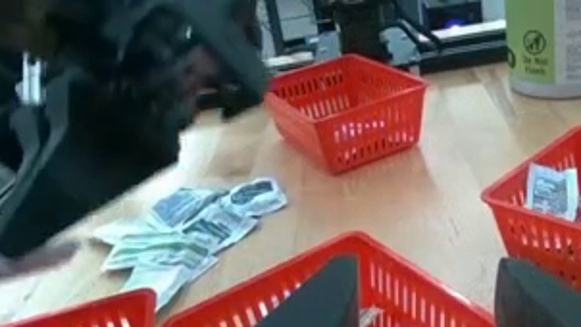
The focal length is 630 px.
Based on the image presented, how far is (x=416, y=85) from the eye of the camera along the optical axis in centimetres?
52.5

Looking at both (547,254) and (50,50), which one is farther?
(547,254)

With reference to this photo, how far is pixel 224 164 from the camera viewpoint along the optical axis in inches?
23.29

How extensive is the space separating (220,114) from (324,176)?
0.235 metres

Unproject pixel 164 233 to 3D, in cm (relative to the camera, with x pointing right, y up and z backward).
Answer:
(-9.0, -5.1, -46.8)

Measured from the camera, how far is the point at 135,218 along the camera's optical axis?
52.4 cm

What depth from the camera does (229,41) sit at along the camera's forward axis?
26.3 cm

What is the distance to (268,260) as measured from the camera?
16.68 inches

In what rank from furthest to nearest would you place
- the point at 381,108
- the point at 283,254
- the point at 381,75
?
the point at 381,75
the point at 381,108
the point at 283,254

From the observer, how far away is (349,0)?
0.689m

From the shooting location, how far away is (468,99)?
60.8 cm

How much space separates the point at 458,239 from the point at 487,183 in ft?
0.249

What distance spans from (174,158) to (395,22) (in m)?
0.510

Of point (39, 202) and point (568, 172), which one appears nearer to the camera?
point (39, 202)

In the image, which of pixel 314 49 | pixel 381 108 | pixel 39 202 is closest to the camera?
pixel 39 202

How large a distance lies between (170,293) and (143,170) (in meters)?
0.143

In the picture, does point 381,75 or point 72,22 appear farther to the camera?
point 381,75

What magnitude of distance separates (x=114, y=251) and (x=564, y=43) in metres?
0.411

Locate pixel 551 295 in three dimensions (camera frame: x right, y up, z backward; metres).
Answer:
(0.037, -0.019, -0.084)

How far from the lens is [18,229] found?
0.254 meters

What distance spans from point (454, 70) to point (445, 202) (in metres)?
0.295

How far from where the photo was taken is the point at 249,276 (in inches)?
16.25

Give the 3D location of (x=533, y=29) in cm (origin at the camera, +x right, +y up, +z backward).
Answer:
(21.9, 12.0, -54.8)
